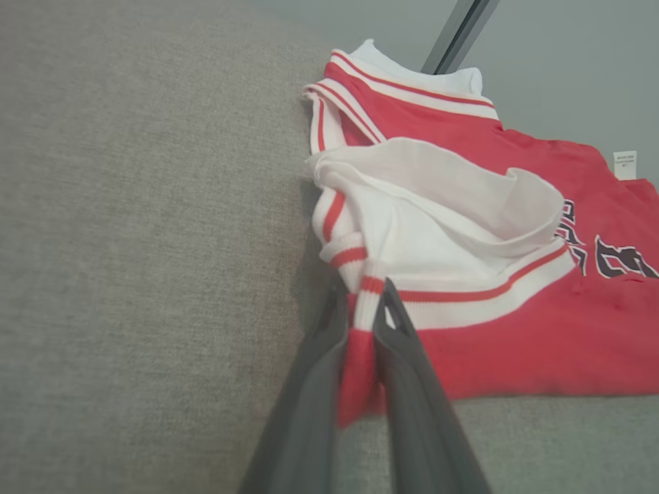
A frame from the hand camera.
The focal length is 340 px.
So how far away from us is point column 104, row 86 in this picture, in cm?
Roughly 16.1cm
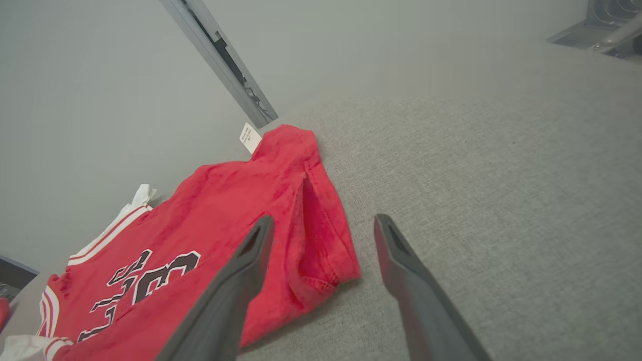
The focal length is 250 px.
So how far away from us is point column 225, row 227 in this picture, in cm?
Roughly 22.4cm
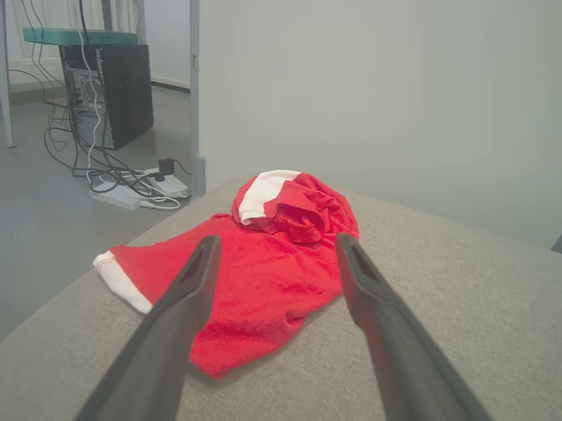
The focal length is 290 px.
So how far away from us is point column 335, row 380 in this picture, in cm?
Roughly 19.0cm
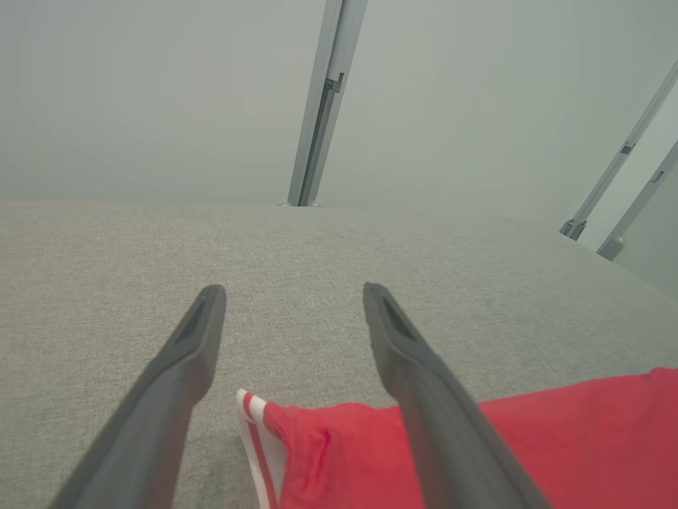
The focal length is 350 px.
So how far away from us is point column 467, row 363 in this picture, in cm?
Roughly 25.0cm
